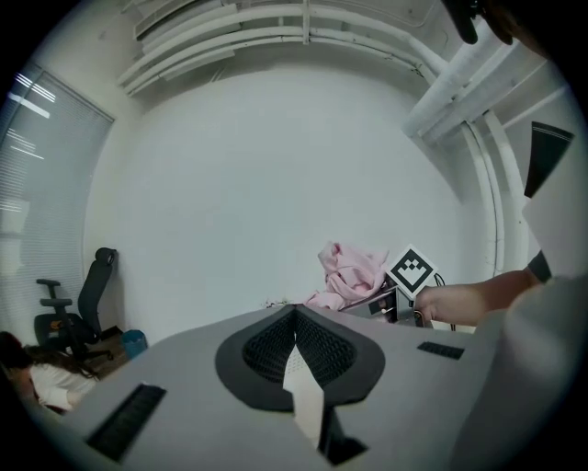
The surface at (281, 295) is how far from the camera? I need it in millimetres. Answer in a sentence.
By my estimate, the surface at (281, 295) is 632 mm from the camera.

How far does the surface at (229, 302) lie from the point of view of this shot? I need it in millimetres. Answer in a sentence.
Measured from the camera, the surface at (229, 302) is 639 mm away.

What's the z-distance of the surface at (254, 117) from the camera? I need it in millimetres. Answer in a sentence.
The distance between the camera and the surface at (254, 117) comes out to 711 mm.

How much distance separates the camera from the surface at (174, 160)? I need it in millimetres. Answer in a sentence.
The range from the camera to the surface at (174, 160) is 708 mm.

What's the range from the camera to the surface at (366, 151)? I need it in millimetres. Answer in a sentence.
The estimated depth of the surface at (366, 151) from the camera is 685 mm.

I'd like the distance from the camera to the surface at (239, 142). I need it in millimetres. Answer in a sentence.
In this image, the depth of the surface at (239, 142) is roughly 699 mm.

Estimate the real-world distance between the surface at (354, 183) and the surface at (281, 295). I need it in millimetres. Answer in a sentence.
Taking depth into account, the surface at (354, 183) and the surface at (281, 295) are 679 mm apart.

Depth of the surface at (354, 183) from the viewer? I need it in millimetres. Answer in a sentence.
The surface at (354, 183) is at a depth of 672 mm.

